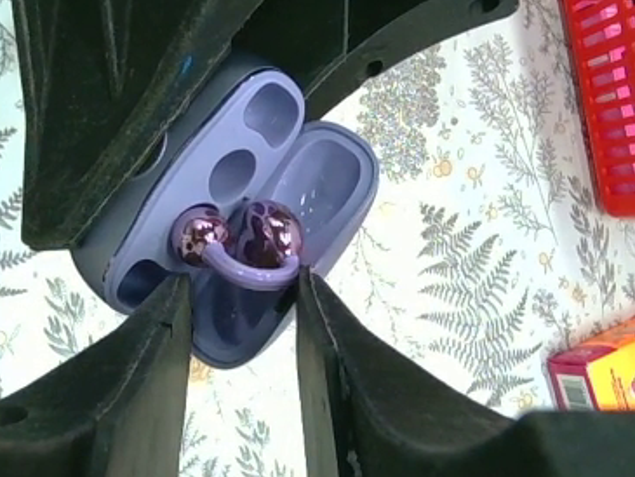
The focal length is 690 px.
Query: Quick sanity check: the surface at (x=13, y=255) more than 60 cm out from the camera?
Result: No.
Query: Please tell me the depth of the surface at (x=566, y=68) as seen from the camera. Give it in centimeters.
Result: 57.2 cm.
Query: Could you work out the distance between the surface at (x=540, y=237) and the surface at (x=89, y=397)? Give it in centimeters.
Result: 50.6 cm.
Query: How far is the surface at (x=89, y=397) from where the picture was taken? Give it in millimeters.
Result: 80 mm.
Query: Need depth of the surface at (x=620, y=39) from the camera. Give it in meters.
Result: 0.521 m.
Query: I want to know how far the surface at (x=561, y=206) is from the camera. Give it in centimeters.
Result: 55.7 cm.
